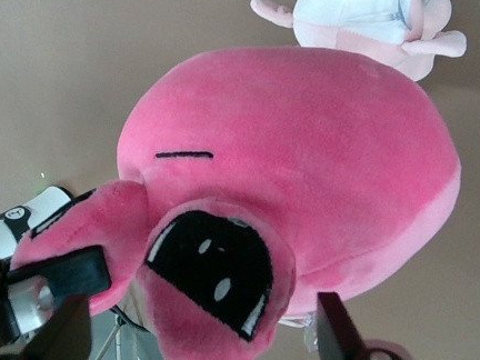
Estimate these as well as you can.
from the fingertips, is the plush at (287, 173) under 2.5 cm away
True or false?
false
